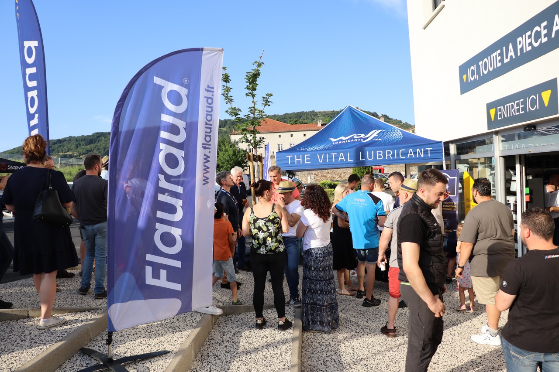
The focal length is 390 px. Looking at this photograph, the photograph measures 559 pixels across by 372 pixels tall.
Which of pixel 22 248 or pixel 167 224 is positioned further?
pixel 22 248

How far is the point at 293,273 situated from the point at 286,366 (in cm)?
162

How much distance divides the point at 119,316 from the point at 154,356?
636mm

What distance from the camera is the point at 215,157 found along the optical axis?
3.41 m

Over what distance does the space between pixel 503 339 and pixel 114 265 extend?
2841mm

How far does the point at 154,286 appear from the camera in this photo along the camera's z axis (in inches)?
124

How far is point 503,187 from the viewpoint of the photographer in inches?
264

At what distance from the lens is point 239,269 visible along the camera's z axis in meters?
7.21

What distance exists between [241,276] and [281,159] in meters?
2.21

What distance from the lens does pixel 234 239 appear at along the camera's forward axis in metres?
5.55

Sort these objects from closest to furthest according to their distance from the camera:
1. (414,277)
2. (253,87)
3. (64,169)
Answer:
(414,277) < (253,87) < (64,169)

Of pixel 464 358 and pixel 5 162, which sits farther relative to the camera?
pixel 5 162

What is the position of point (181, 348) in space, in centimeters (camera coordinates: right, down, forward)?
(-88, 147, 348)

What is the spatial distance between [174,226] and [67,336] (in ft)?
5.06

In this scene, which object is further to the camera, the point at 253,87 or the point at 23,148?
the point at 253,87

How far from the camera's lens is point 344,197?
5.70m

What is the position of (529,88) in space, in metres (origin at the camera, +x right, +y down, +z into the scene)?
(3.46, -1.35, 5.33)

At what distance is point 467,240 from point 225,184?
3.42 metres

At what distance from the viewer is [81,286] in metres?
5.08

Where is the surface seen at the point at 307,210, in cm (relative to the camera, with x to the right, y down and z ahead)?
(34, 30, 468)

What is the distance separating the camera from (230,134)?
78.4 metres

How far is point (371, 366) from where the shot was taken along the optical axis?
375cm

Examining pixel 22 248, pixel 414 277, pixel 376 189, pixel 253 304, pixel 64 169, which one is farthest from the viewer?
pixel 64 169
